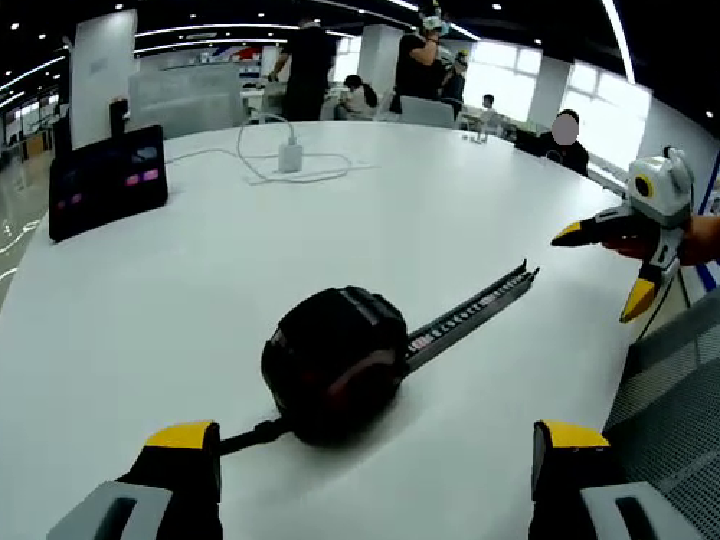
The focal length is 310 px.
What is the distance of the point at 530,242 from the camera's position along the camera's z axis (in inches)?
17.47

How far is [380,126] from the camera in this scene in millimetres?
1195

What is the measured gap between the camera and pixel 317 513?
129 millimetres

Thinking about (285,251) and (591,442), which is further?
(285,251)

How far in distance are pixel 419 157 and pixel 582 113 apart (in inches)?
211.00

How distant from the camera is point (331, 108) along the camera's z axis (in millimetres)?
3212

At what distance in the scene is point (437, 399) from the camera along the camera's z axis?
0.201 metres

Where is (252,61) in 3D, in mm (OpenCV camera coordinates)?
(-2376, -4449, 5082)

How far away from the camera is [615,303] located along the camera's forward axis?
1.091 ft

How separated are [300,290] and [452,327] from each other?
0.473ft

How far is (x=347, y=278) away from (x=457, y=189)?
0.404m

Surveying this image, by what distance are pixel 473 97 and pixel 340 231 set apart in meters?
6.444

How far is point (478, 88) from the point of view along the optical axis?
511.2 centimetres

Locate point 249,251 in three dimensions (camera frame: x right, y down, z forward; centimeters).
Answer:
(-12.4, -2.2, 32.7)

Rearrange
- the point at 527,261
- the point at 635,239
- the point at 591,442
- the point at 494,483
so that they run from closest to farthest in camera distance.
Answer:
the point at 591,442 < the point at 494,483 < the point at 635,239 < the point at 527,261

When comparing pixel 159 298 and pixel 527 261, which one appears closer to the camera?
pixel 159 298

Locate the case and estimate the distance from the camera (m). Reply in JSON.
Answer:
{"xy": [334, 362], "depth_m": 0.135}

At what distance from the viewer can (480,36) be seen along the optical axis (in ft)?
14.833
